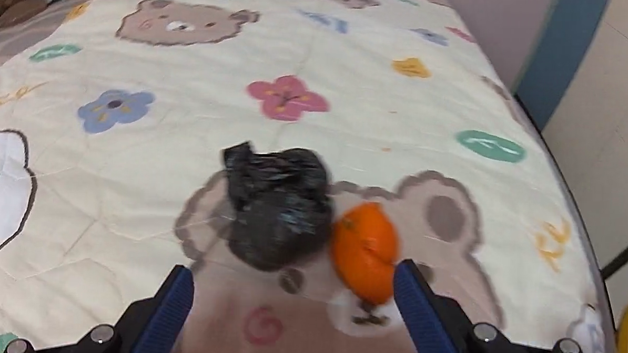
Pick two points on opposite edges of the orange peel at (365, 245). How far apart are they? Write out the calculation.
Physical size ≈ 5.8 cm
Edges: (357, 296), (372, 202)
Apparent size = √((372 − 357)² + (296 − 202)²) = 95 px
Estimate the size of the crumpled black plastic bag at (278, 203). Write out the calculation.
Physical size ≈ 6.7 cm
Edges: (276, 152), (282, 267)
Apparent size = √((282 − 276)² + (267 − 152)²) = 115 px
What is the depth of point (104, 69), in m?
0.338
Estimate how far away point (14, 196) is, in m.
0.192
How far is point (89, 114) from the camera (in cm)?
26.9
